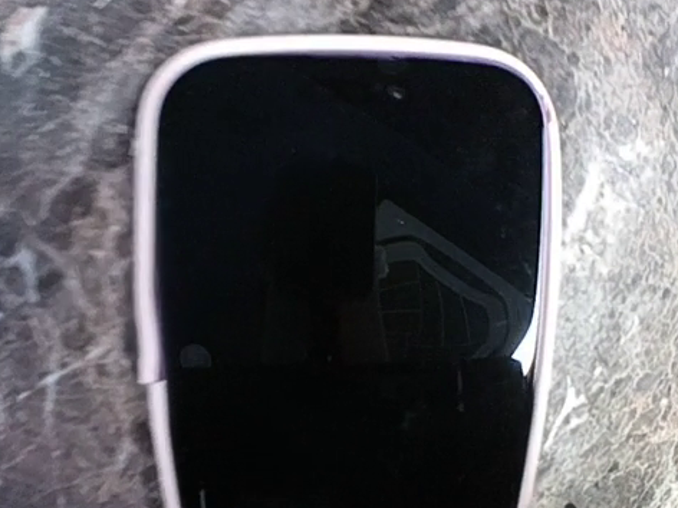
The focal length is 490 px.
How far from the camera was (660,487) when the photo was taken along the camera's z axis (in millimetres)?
106

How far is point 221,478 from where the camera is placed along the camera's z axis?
0.097 metres

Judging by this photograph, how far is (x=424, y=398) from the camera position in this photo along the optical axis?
9.8 centimetres

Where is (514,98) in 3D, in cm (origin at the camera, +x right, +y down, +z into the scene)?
(3.6, -3.2, 9.4)

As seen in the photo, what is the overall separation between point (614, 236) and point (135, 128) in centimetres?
10.4

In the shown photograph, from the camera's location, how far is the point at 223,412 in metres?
0.096

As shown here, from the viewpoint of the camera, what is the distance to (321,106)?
91mm

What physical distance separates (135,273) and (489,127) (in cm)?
7.6

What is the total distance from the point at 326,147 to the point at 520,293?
49 mm

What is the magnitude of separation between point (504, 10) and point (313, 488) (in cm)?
11.1

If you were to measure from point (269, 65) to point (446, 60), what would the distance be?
0.035 m

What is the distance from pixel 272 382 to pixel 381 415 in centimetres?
2.4

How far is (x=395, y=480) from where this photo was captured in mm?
99

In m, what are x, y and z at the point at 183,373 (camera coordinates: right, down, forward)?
(-0.032, 0.024, 0.094)

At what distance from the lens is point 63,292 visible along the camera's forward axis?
0.093 metres

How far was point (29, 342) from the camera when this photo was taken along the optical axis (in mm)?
93

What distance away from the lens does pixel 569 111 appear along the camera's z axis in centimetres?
9.6

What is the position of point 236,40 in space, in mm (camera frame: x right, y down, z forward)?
(-20, -42, 90)
